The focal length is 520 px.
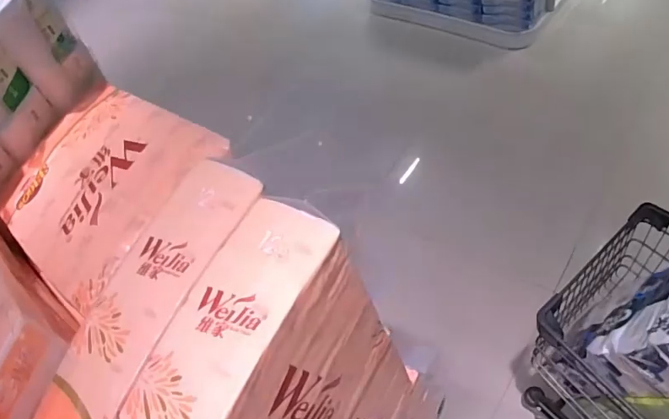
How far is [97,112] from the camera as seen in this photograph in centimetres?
64.2

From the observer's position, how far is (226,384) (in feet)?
1.169

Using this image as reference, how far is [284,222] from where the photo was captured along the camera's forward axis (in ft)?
1.378

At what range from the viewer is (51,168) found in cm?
60.1

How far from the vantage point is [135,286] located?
428mm

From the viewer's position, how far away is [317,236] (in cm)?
40.6

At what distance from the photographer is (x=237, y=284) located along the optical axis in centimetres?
39.9

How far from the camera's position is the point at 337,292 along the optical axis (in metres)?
0.435

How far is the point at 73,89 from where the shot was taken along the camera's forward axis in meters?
0.667
